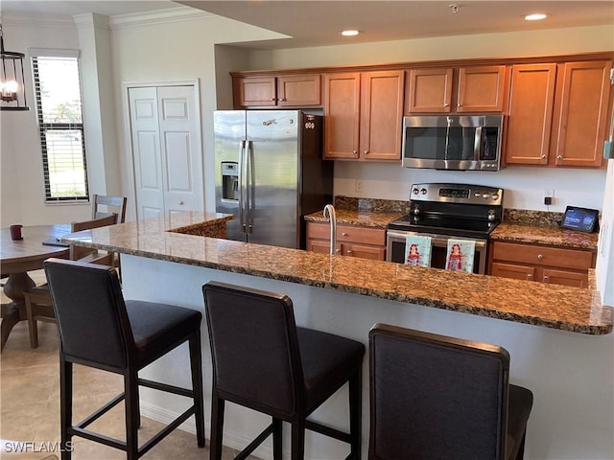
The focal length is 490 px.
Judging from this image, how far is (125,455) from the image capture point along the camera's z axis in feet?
7.95

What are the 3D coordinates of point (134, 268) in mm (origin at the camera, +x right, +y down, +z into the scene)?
(-904, 204, 2559)

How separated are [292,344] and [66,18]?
16.8 ft

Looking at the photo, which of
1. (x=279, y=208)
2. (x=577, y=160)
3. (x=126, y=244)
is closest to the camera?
(x=126, y=244)

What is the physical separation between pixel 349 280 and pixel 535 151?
2.48 m

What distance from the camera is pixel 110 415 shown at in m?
2.77

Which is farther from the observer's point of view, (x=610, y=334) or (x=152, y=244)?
(x=152, y=244)

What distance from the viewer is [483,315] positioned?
58.8 inches

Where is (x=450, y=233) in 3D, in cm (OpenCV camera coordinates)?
(105, 2, 358)

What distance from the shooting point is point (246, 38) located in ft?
14.2

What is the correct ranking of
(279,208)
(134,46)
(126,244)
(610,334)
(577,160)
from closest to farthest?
(610,334) < (126,244) < (577,160) < (279,208) < (134,46)

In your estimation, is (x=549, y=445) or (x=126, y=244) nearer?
(x=549, y=445)

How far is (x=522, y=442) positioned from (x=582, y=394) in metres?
0.26

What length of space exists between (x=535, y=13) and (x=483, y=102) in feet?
2.29

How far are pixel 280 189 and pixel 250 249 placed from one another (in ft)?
6.49

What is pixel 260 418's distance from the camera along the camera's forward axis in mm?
2350

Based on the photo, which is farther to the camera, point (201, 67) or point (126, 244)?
point (201, 67)

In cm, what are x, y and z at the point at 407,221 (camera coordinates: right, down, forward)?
(81, -7, 393)

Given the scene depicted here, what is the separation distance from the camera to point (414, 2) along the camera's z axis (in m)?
2.80

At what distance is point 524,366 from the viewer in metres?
1.67

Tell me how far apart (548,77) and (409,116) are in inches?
39.7

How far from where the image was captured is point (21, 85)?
403cm

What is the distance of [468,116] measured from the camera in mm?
3645
